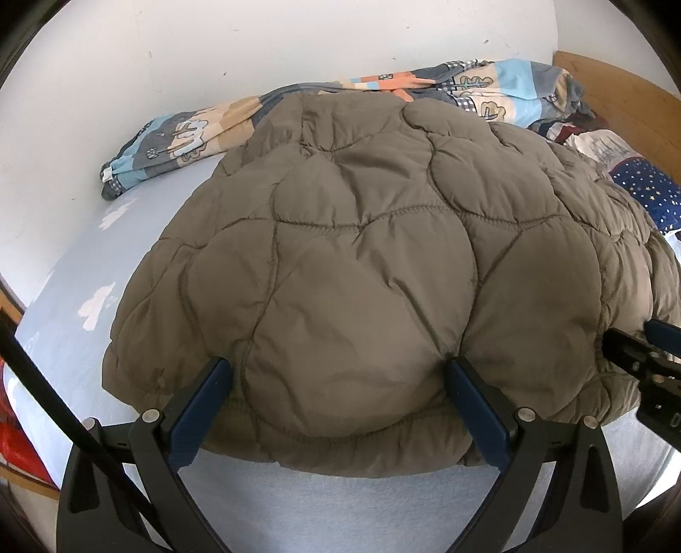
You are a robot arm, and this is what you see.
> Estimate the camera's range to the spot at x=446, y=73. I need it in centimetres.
56.2 cm
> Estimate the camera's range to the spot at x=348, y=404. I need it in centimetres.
8.6 cm
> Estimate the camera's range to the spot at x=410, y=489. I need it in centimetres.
11.7 cm
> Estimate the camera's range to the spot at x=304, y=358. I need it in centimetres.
9.3 cm
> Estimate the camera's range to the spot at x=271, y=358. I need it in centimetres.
9.6 cm
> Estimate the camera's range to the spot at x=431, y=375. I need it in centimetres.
9.7 cm
